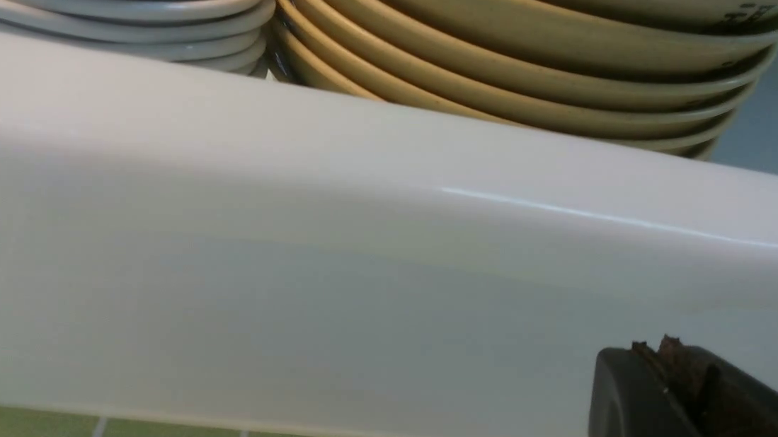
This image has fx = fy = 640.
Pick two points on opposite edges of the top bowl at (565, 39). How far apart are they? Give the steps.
Actual size ≈ 12.8 cm
Edge pixels: (404, 11), (765, 47)
Size in the image = √((765 − 404)² + (47 − 11)²) = 363 px
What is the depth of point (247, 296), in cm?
16.2
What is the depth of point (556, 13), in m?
0.195
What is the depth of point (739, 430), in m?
0.090
